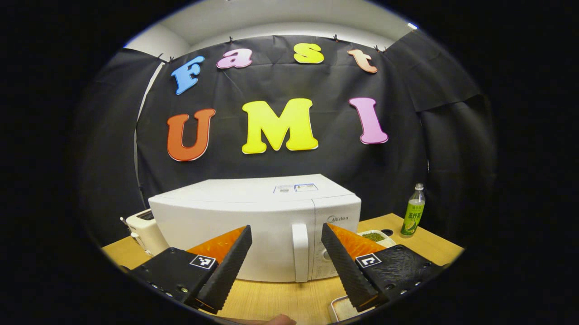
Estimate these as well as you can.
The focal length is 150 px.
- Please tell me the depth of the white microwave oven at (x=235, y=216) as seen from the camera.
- 18.4 cm.
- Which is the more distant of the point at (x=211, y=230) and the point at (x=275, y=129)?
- The point at (x=275, y=129) is the farther one.
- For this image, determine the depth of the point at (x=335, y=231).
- Roughly 12.2 cm.
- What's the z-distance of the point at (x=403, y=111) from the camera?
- It's about 61.5 cm away.
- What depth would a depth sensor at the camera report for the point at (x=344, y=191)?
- Depth: 23.1 cm.
